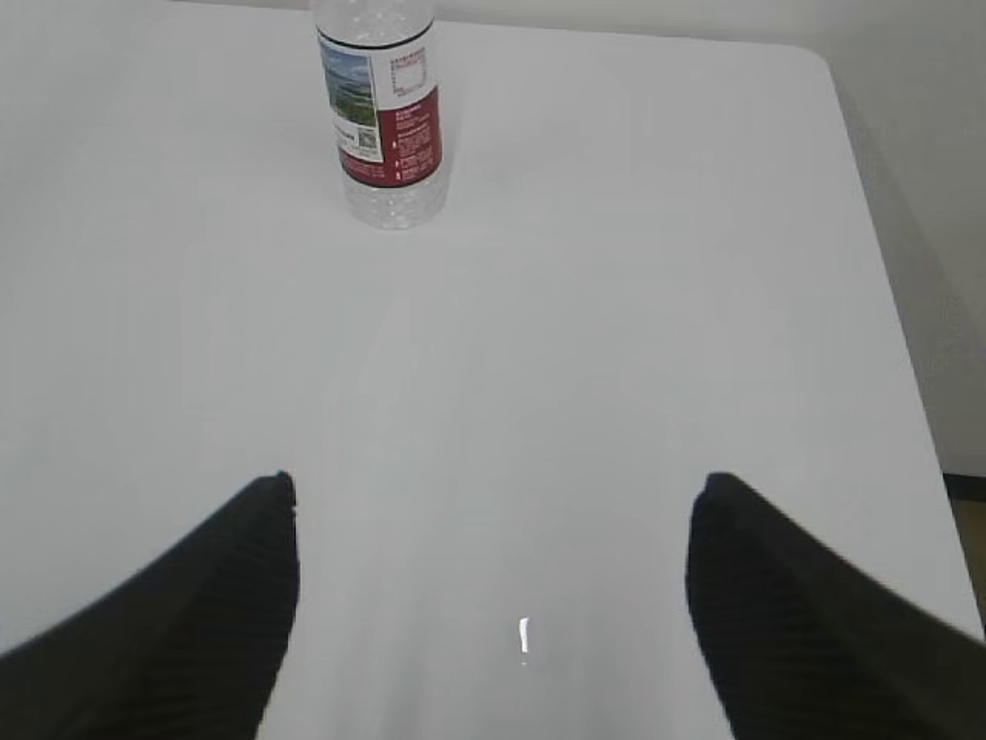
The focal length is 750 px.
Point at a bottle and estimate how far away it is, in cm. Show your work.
Position in the image: (378, 50)
Endpoints: (333, 116), (438, 107)
Apparent span = √((438 - 333)² + (116 - 107)²) = 105 px
Physical span ≈ 5.8 cm
Depth = focal length · physical span / apparent span = 750 · 5.8 / 105 = 41.4 cm
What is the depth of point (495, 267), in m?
0.458
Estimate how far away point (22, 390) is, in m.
0.398
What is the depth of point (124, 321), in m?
0.427
